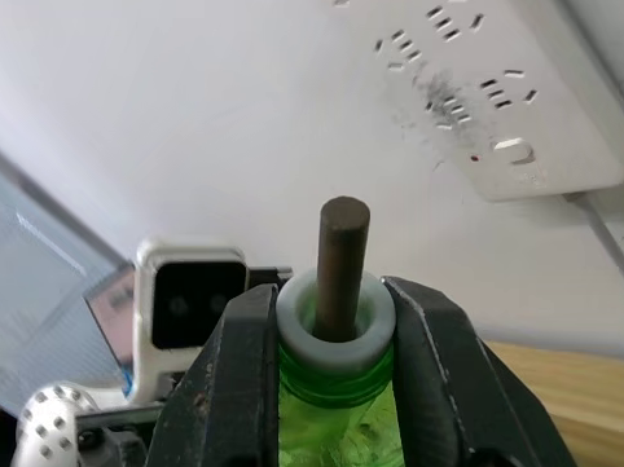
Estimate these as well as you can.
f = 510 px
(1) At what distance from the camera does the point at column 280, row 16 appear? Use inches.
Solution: about 12.9 inches
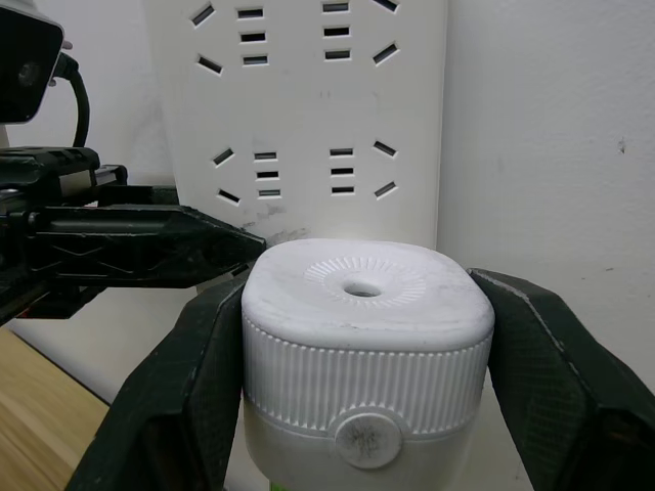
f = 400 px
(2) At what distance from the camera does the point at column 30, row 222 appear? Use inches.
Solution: about 4.6 inches
